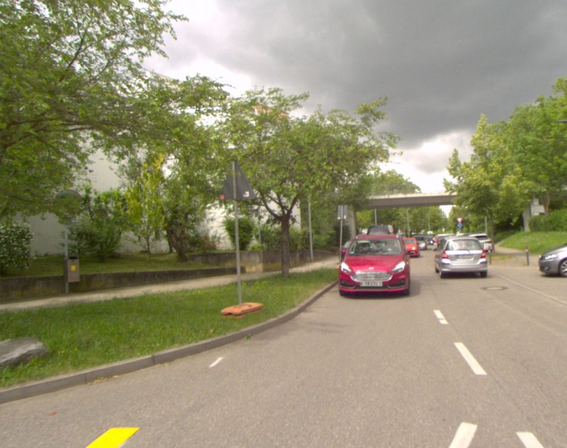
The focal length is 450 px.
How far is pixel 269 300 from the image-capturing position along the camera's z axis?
38.6ft

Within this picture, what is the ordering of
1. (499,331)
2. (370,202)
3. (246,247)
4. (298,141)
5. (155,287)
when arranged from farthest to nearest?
(370,202), (246,247), (155,287), (298,141), (499,331)

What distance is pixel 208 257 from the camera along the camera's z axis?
21233mm

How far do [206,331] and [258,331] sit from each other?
849 millimetres

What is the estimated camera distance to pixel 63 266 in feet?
59.0

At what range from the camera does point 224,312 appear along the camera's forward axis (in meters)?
9.61

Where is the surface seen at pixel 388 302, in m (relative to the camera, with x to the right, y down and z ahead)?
(2.83, 2.07, 11.38)

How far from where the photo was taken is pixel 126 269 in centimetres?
1826

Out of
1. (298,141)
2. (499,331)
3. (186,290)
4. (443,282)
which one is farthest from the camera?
(186,290)

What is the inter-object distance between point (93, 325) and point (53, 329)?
2.31 feet

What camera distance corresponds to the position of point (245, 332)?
7755mm

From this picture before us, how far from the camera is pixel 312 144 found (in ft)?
46.0

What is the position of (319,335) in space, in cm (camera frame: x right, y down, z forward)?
(67, 190, 755)

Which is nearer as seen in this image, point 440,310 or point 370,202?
point 440,310

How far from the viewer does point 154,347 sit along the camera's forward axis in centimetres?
680

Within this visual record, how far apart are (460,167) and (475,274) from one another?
11.9 m

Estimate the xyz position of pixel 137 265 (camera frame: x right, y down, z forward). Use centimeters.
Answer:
(-572, 171, 1942)

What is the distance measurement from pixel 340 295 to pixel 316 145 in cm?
440

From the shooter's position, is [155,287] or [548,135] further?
[548,135]

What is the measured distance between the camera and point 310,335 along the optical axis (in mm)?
7644

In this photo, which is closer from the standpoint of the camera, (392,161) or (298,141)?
(392,161)

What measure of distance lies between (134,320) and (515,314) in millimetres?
8023

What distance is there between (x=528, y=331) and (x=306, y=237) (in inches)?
862
